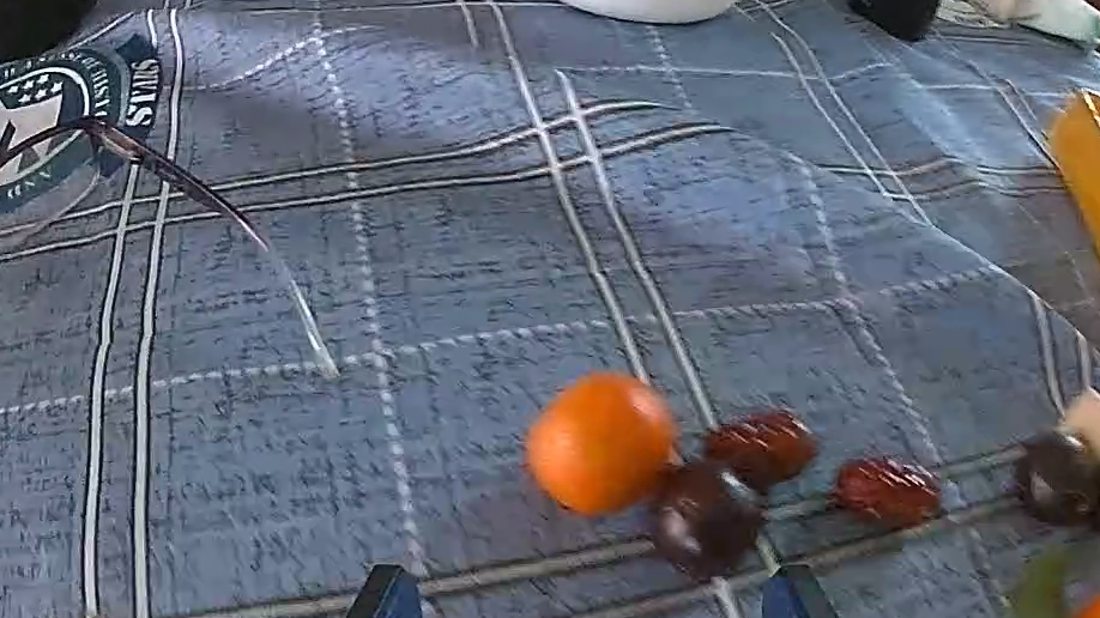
### How much is the width of the orange at (605, 437) (centimetres)?
Around 3.5 centimeters, I'd say.

### depth of the blue cloth at (512, 194)
Give it in centimetres.
24.7 centimeters from the camera.

### Give me the depth of the orange at (605, 437). Give it in centimetres.
16.5 centimeters or so.

